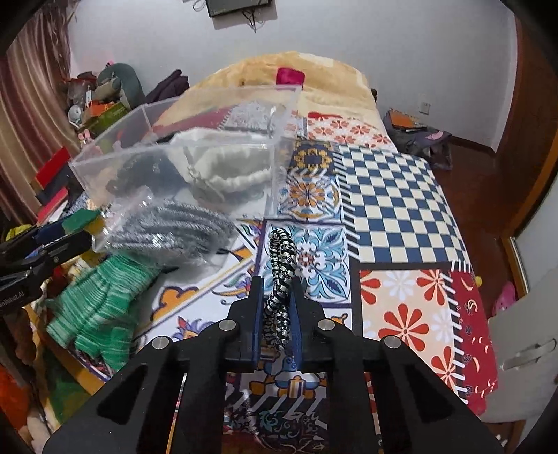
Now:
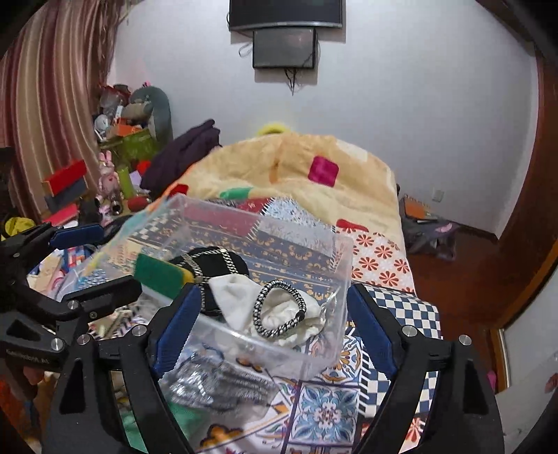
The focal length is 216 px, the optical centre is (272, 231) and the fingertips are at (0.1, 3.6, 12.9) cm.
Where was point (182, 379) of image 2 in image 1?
[126, 223]
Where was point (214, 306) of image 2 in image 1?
[171, 167]
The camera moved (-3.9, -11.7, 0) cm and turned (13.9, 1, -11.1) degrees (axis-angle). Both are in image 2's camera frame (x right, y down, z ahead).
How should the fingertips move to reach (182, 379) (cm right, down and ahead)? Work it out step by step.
Match in image 1: (126, 223)
Lens distortion: too large to triangulate
Estimated depth ≈ 13.6 cm
Right of the camera ≈ -7.5 cm
Down from the camera ≈ 12.2 cm
From the fingertips = (right, down, depth) - fingertips = (-7.5, 12.2, 13.6) - (0.1, 3.6, 12.9) = (-7.6, 8.6, 0.7) cm
Between the fingers? no
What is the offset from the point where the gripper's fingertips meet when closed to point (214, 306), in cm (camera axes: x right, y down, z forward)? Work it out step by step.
Match in image 1: (171, 167)
Lens distortion: too large to triangulate
Estimated depth ≈ 21.9 cm
Right of the camera ≈ -6.3 cm
Down from the camera ≈ 8.1 cm
From the fingertips = (right, down, depth) - fingertips = (-6.3, 8.1, 21.9) - (0.1, 3.6, 12.9) = (-6.4, 4.5, 9.0) cm
Between the fingers? no
